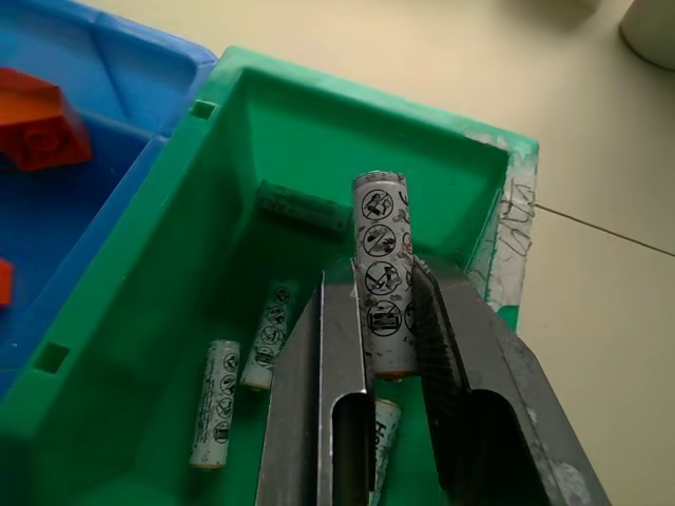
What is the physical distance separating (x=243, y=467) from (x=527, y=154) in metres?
0.161

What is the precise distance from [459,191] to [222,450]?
13.5 cm

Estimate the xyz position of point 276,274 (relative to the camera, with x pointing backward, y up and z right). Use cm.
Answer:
(-19.8, -1.0, -2.6)

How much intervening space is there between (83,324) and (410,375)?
0.273ft

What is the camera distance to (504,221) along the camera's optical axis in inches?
5.51

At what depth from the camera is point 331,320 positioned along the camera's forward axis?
69mm

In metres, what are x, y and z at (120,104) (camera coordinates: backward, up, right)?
(-0.200, 0.072, -0.103)

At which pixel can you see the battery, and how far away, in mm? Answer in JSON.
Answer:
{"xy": [381, 263], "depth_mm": 91}

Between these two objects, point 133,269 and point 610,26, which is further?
point 610,26

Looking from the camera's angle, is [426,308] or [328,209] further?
[328,209]

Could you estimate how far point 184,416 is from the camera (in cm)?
16.6

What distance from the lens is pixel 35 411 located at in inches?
3.80

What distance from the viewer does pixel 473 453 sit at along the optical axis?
61 millimetres

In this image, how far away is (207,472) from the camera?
158 millimetres

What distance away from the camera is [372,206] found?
96mm

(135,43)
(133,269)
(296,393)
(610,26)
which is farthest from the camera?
(610,26)

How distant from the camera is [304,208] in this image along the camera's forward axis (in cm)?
20.1

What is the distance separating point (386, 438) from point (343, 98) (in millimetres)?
126
